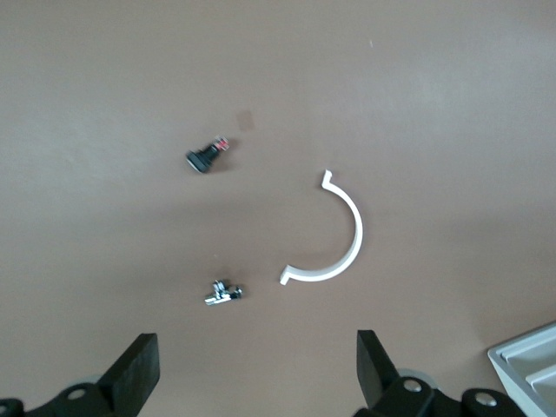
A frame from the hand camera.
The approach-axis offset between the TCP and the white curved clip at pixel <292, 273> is 37.5 centimetres.
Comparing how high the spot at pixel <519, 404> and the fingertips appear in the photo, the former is lower.
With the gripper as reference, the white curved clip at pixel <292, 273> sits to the right.
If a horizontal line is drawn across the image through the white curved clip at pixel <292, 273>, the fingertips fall below it.
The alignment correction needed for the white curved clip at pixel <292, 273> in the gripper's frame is 2.8 centimetres to the right and 6.9 centimetres down.
